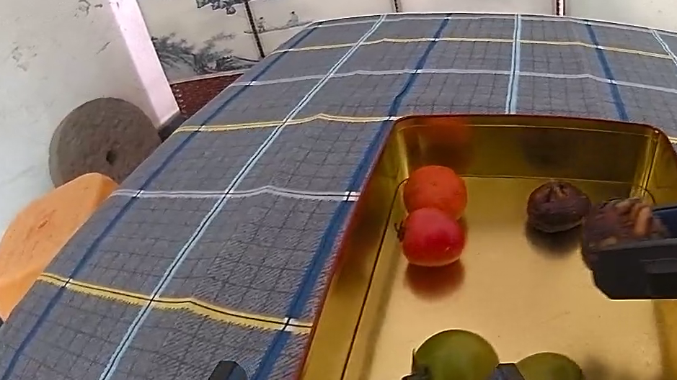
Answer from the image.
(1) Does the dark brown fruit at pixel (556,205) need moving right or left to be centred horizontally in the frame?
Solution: left
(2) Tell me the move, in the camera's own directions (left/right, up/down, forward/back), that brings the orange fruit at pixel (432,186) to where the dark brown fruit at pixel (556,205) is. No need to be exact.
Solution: 0.07 metres right; 0.01 metres down; 0.01 metres back
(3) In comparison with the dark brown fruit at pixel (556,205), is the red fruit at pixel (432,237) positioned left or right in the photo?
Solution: left
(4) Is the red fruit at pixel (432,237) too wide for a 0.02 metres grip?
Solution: yes
